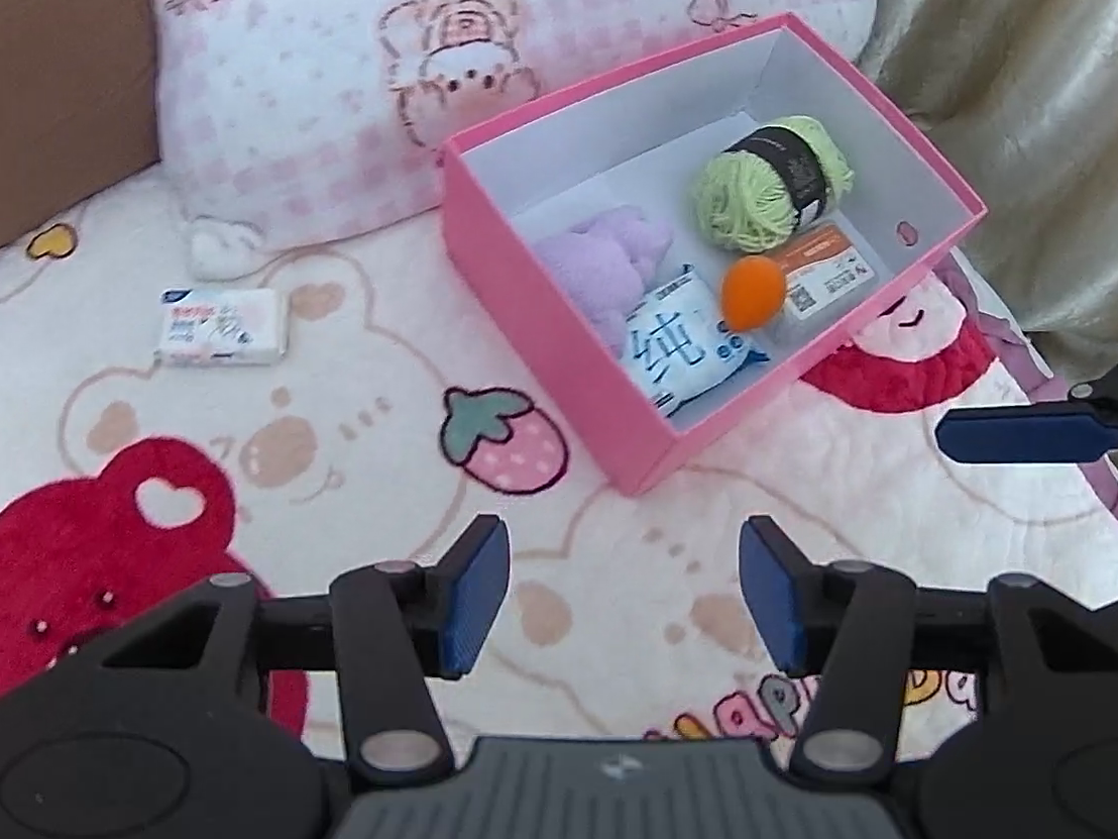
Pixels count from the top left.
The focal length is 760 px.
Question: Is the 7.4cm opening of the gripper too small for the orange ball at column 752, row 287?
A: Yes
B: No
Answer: B: No

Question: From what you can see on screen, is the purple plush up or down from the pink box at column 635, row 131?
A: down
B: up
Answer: A: down

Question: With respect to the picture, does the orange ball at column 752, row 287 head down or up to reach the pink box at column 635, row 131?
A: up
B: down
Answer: A: up

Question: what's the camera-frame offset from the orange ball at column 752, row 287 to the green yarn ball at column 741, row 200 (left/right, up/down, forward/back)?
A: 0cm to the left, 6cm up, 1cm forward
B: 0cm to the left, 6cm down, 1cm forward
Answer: A: 0cm to the left, 6cm up, 1cm forward

